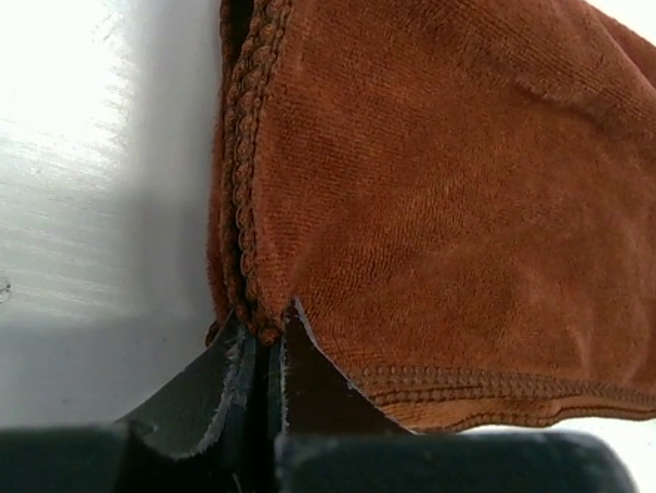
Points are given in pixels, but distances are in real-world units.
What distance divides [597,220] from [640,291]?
47mm

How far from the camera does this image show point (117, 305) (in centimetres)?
13.7

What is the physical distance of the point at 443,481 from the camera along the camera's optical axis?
3.3 centimetres

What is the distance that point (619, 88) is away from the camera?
0.200 m

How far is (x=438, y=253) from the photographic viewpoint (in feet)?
0.567

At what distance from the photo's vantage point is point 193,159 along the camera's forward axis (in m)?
0.142

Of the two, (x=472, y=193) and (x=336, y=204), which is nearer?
(x=336, y=204)

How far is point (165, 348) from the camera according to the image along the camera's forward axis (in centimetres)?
14.5

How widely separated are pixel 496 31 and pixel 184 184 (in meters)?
0.096

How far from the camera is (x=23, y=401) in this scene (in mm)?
128

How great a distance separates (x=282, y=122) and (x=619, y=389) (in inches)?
7.50

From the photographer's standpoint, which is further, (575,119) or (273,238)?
(575,119)

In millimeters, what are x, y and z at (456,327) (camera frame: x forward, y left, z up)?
(179, -39, -24)

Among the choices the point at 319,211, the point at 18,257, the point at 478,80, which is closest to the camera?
the point at 18,257

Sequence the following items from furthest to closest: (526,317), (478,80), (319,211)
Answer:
1. (526,317)
2. (478,80)
3. (319,211)

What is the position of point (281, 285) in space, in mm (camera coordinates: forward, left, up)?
(133, 11, -9)

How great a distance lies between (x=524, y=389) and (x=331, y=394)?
133 millimetres

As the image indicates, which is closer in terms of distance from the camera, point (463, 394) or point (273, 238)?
point (273, 238)

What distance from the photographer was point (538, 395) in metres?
0.205

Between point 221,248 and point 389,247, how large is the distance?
0.051 metres

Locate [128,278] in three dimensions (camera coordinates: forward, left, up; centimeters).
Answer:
(13.7, 4.8, -0.8)

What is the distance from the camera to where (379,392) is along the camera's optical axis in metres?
0.161

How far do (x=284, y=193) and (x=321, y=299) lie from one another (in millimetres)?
31
